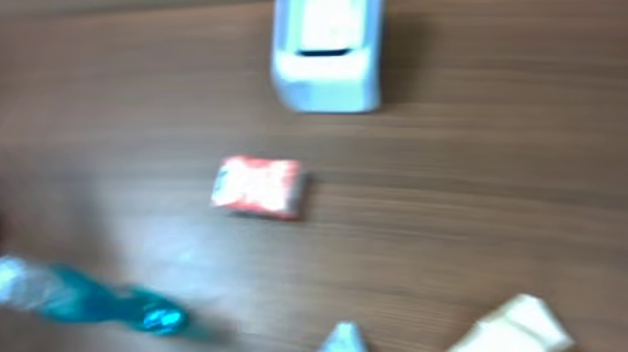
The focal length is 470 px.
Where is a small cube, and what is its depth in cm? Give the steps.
Location: (259, 181)
Edges: (217, 179), (301, 191)
Span in pixels = sqrt((301 - 217)**2 + (191 - 179)**2) = 85 px
True span ~ 8.5 cm
Distance from the camera = focal length * true span / span in pixels = 470 * 8.5 / 85 = 47.0 cm
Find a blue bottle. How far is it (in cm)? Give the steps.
Location: (48, 289)
Edges: (78, 321), (88, 276)
Span in pixels = sqrt((88 - 78)**2 + (321 - 276)**2) = 46 px
True span ~ 3.3 cm
Distance from the camera = focal length * true span / span in pixels = 470 * 3.3 / 46 = 33.7 cm
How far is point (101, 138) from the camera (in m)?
0.558
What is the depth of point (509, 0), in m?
0.477
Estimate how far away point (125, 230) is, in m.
0.505
